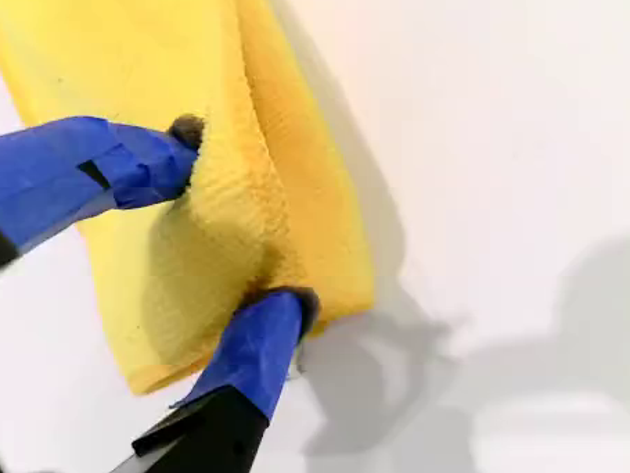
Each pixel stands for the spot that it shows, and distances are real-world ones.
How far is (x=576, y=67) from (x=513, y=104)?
16mm

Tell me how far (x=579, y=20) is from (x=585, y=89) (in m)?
0.02

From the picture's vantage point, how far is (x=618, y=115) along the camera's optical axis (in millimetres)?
141

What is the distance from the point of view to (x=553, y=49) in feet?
0.48

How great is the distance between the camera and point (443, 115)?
16.1 cm

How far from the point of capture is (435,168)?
0.16m

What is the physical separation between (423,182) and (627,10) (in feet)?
0.20

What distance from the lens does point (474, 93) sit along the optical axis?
156mm

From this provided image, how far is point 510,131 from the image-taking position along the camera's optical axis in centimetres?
15.3

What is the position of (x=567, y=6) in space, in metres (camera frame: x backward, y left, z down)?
(-0.144, -0.059, -0.054)

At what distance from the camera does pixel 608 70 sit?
141 mm

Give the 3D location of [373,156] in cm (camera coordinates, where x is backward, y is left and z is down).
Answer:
(-17.1, -1.6, -2.2)

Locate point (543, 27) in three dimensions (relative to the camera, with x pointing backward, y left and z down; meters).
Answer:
(-0.147, -0.054, -0.050)

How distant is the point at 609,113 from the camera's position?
0.14 meters

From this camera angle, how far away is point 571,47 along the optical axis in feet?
0.47
